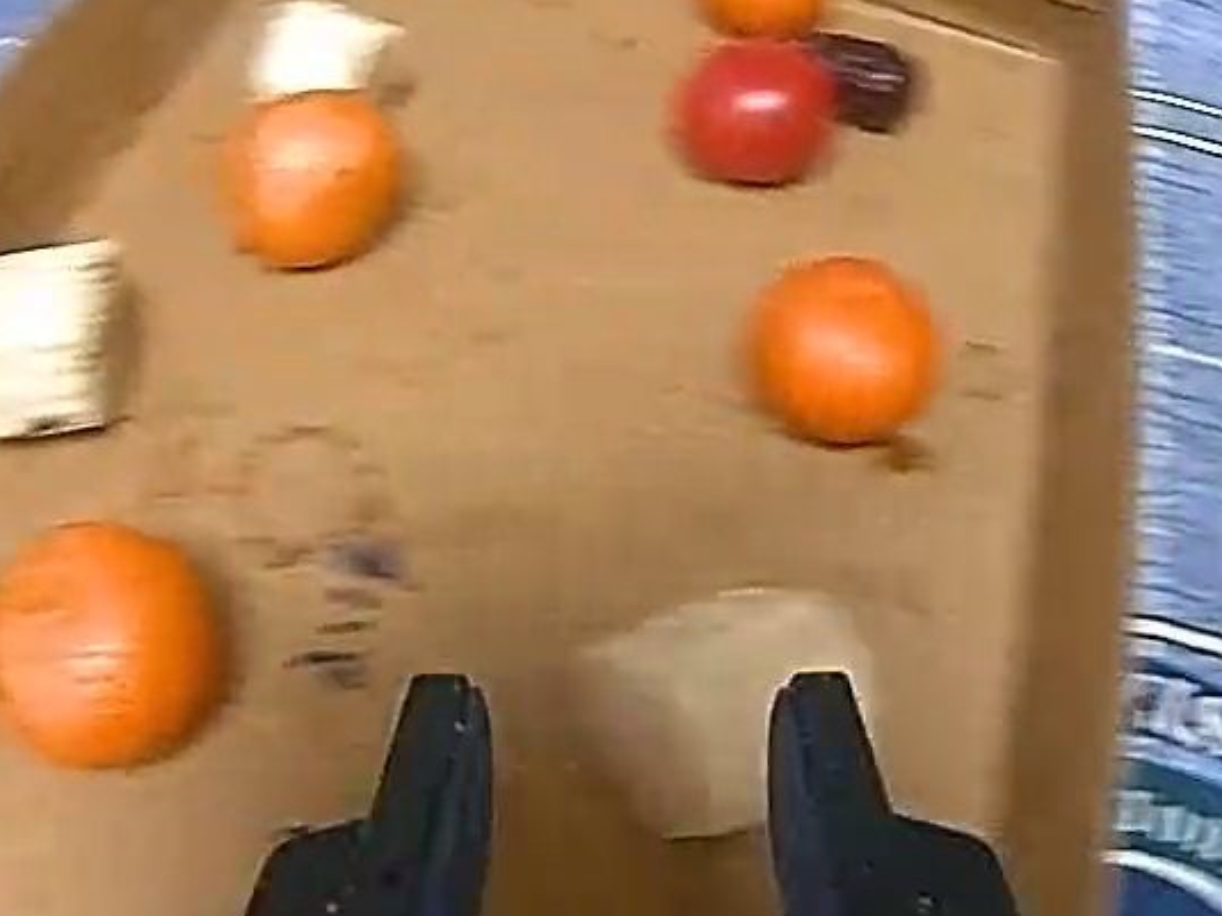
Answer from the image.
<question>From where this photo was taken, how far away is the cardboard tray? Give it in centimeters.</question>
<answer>24.1 cm.</answer>
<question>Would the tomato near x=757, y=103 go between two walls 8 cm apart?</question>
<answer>Yes.</answer>
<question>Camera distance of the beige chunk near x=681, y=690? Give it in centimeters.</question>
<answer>18.1 cm.</answer>
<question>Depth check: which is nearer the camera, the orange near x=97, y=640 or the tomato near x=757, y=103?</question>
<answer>The orange.</answer>
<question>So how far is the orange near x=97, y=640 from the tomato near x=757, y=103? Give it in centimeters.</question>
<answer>16.2 cm.</answer>
